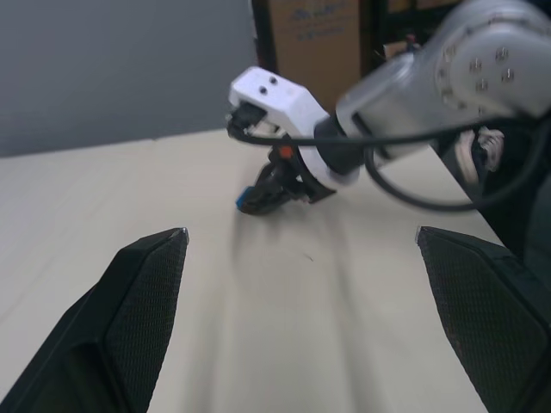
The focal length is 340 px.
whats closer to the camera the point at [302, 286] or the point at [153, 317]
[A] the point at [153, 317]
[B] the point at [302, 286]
A

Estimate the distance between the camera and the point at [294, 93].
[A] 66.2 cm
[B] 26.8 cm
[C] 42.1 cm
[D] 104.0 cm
B

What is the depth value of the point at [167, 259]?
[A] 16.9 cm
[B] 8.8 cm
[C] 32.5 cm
B

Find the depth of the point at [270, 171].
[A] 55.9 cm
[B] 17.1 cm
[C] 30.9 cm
C

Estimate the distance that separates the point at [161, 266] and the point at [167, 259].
0.5 cm

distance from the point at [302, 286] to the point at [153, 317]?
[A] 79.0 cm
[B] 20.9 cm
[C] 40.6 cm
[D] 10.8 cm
B

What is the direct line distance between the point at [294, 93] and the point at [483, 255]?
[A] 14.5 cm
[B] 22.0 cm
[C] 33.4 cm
B

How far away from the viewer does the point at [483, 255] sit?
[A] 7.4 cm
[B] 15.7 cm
A

